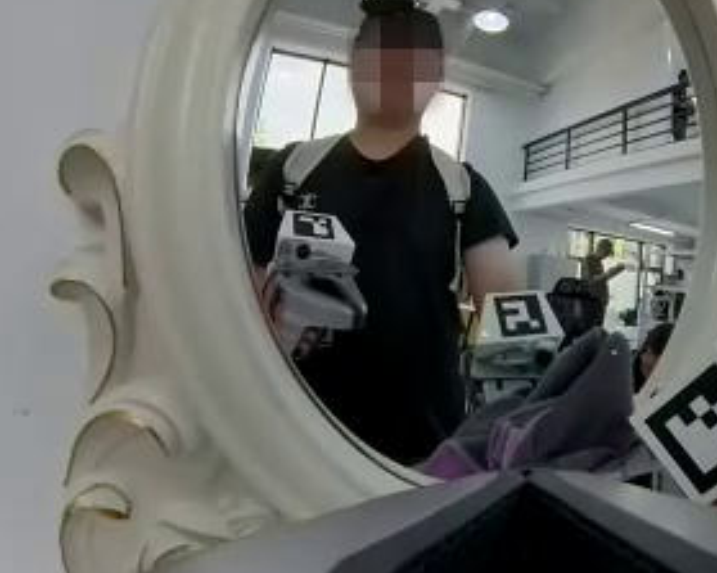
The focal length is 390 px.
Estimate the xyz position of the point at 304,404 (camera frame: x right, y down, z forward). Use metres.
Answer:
(-0.033, 0.068, 0.233)

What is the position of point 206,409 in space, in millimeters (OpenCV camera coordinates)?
(-80, 61, 207)

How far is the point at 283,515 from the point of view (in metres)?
0.220

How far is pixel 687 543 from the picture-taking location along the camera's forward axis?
0.046m

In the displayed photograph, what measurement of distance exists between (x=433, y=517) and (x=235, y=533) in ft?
0.618

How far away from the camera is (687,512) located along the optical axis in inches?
2.19

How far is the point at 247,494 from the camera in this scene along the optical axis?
220mm

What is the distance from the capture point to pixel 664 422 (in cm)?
15.0

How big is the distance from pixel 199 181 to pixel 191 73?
54mm

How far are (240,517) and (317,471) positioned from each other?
0.188 feet

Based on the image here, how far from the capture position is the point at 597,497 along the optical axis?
0.072 m

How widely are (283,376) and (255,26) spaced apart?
19.7cm

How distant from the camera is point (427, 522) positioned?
78 millimetres

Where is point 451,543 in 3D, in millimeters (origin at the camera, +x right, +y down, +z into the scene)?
(16, 55, 73)

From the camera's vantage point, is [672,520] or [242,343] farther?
[242,343]

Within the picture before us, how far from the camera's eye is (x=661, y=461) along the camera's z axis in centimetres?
14.8

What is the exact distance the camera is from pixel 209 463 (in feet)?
0.702

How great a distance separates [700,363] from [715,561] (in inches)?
5.86

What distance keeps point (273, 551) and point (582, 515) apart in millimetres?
66
